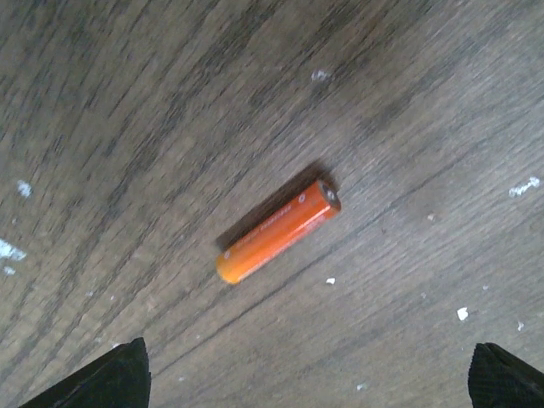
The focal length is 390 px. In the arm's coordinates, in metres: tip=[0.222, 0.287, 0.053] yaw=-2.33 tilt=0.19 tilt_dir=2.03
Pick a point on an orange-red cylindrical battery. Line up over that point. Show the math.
Orange-red cylindrical battery: at (316, 205)
Going straight down, the gripper lands at: (332, 264)
Offset right in the picture ~ -0.004 m
Offset up in the picture ~ 0.028 m
Picture right, in the arm's axes = (cos(yaw), sin(yaw)) = (cos(-2.33), sin(-2.33)) = (-0.688, -0.725)
Picture up, in the arm's axes = (-sin(yaw), cos(yaw)) = (0.725, -0.688)
Move = offset right * picture right + offset up * picture up = -0.004 * (-0.688, -0.725) + 0.028 * (0.725, -0.688) = (0.023, -0.016) m
Target = tip + move = (0.222, 0.287) + (0.023, -0.016) = (0.245, 0.271) m
Distance to move = sqrt(0.023**2 + (-0.016)**2) = 0.028 m
Lined up before the move (within 0.02 m)? 0.028 >= 0.02, so no
